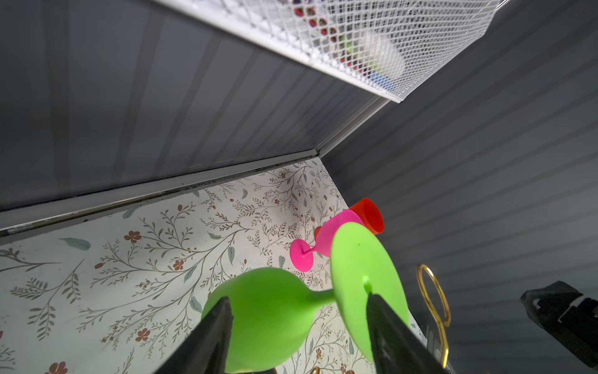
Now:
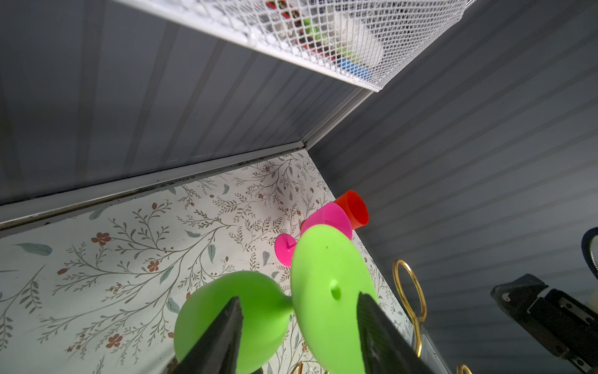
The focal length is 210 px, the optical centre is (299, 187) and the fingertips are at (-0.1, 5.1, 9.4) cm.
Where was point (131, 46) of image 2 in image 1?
[178, 58]
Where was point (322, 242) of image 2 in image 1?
[354, 239]
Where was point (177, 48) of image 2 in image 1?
[217, 60]
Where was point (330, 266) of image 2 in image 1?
[362, 263]
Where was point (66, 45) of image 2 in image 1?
[126, 58]
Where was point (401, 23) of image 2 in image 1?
[420, 38]
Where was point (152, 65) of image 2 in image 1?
[193, 75]
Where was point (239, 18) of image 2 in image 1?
[294, 34]
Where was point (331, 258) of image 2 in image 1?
[363, 255]
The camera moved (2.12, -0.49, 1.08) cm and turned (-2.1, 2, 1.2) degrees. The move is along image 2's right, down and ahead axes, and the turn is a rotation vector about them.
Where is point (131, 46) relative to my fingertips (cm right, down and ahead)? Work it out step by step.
Same point in image 1: (178, 58)
Lens distortion: small
With the camera's turn undone = (178, 58) rotated by (2.1, -2, -1.2) degrees = (162, 47)
Disparity in x = 162 − 131 = 31 px
Pixels from centre = 162 − 299 = -137 px
Depth = (focal length × move right − pixels from centre × move ahead) ÷ disparity = (210 × 2.12 − (-137) × 1.08) ÷ 31 = (445.2 − (-147.96)) ÷ 31 = 593.16 ÷ 31 = 19.1 cm
Right of the camera ≈ -15.3 cm
Down from the camera ≈ -12.0 cm
From the fingertips = (right, down, depth) − fingertips = (-15.3, -12.0, 19.1) − (-0.1, 5.1, 9.4) = (-15.2, -17.1, 9.7) cm
Would the fingertips close on that exact spot? no
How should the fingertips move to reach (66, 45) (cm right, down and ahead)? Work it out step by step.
Same point in image 1: (126, 58)
Lens distortion: small
With the camera's turn undone = (126, 58) rotated by (2.1, -2, -1.2) degrees = (106, 47)
Disparity in x = 106 − 66 = 40 px
Pixels from centre = 106 − 299 = -193 px
Depth = (focal length × move right − pixels from centre × move ahead) ÷ disparity = (210 × 2.12 − (-193) × 1.08) ÷ 40 = (445.2 − (-208.44)) ÷ 40 = 653.64 ÷ 40 = 16.3 cm
Right of the camera ≈ -18.1 cm
Down from the camera ≈ -10.3 cm
From the fingertips = (right, down, depth) − fingertips = (-18.1, -10.3, 16.3) − (-0.1, 5.1, 9.4) = (-18.0, -15.4, 6.9) cm
Would the fingertips close on that exact spot? no
